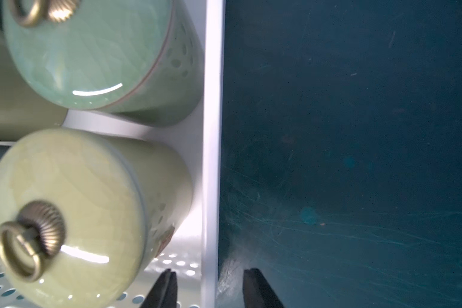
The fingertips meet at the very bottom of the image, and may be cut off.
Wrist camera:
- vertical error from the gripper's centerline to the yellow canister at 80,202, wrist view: 0.04 m up
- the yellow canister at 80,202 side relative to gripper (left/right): left
